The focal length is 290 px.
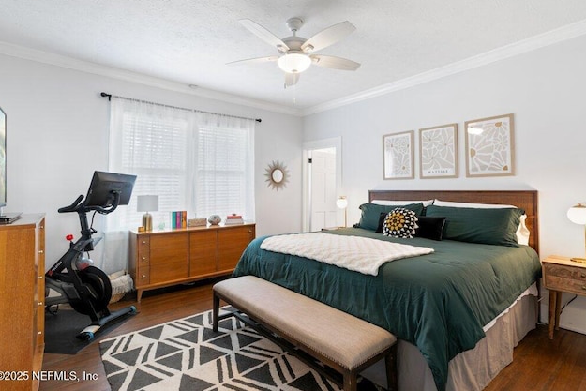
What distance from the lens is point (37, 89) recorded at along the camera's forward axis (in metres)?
3.11

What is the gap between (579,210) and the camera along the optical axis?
7.97 feet

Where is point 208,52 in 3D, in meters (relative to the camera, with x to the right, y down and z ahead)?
(-0.90, -1.52, 3.06)

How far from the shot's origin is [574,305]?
267cm

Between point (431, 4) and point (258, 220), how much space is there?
369cm

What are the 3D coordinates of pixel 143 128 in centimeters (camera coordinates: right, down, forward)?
(-195, -87, 376)

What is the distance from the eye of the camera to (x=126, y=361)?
2180 millimetres

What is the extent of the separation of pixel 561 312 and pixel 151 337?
378cm

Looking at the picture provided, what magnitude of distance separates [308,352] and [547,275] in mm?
2274

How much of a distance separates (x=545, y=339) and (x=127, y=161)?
15.6 ft

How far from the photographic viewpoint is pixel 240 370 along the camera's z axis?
2058mm

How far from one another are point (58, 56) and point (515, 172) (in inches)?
201

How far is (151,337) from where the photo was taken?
2547 mm

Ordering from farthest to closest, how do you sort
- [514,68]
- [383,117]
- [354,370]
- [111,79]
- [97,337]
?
[383,117], [111,79], [514,68], [97,337], [354,370]

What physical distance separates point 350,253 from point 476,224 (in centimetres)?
152

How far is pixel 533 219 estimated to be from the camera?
288 centimetres

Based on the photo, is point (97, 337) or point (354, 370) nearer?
point (354, 370)

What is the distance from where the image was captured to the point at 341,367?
1489 mm

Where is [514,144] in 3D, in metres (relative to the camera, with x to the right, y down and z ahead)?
(2.33, -0.53, 3.03)

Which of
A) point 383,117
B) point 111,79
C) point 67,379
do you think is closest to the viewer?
point 67,379

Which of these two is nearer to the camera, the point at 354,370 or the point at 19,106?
the point at 354,370

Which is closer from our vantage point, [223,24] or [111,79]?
[223,24]

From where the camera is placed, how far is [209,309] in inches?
124
